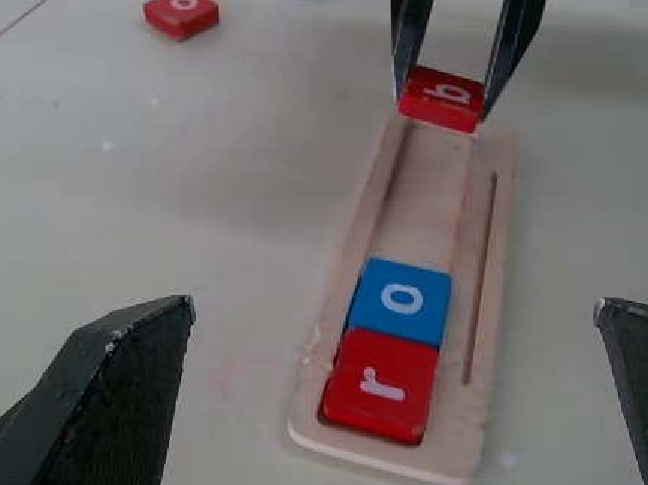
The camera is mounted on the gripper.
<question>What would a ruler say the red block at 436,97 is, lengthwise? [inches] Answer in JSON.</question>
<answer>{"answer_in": 1.3}</answer>
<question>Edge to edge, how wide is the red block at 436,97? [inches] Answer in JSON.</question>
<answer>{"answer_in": 0.9}</answer>
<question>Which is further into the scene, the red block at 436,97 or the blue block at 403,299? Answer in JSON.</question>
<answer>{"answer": "red block"}</answer>
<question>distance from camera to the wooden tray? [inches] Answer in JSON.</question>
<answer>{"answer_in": 9.1}</answer>
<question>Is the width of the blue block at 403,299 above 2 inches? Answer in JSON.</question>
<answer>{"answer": false}</answer>
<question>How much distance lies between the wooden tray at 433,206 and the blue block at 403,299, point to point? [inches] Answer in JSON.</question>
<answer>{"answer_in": 2.1}</answer>
